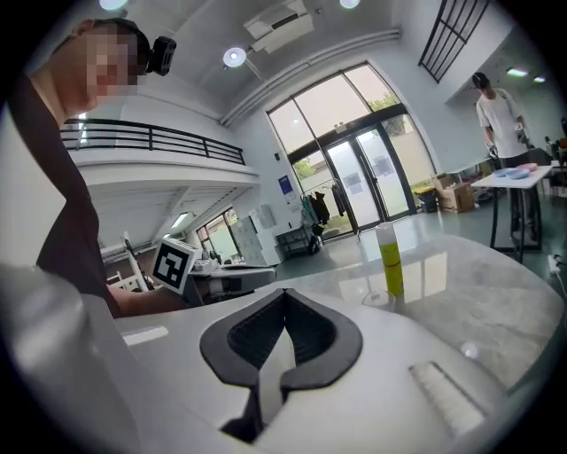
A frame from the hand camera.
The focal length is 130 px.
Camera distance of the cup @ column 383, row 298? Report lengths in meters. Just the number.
0.27

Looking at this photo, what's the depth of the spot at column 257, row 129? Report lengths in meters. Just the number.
3.45

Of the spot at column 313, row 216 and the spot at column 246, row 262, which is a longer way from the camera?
spot at column 246, row 262

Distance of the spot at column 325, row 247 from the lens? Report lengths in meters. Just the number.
3.25

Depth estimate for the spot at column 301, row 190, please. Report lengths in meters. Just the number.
3.46

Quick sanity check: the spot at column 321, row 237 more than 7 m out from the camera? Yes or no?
no

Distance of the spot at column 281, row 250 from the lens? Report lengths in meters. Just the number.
3.58

